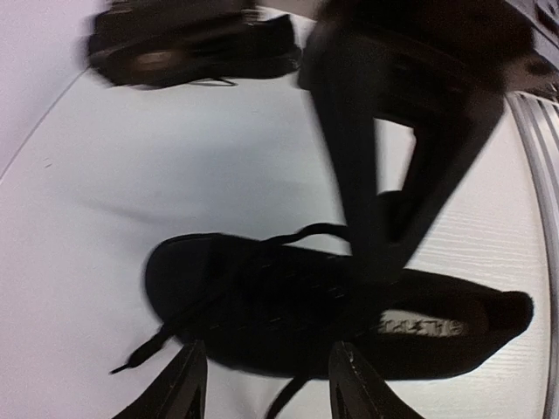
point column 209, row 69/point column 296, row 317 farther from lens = Point column 209, row 69.
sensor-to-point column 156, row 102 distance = 14 inches.
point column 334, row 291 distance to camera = 6 inches.
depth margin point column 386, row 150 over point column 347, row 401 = 8 inches.
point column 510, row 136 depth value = 10 inches.
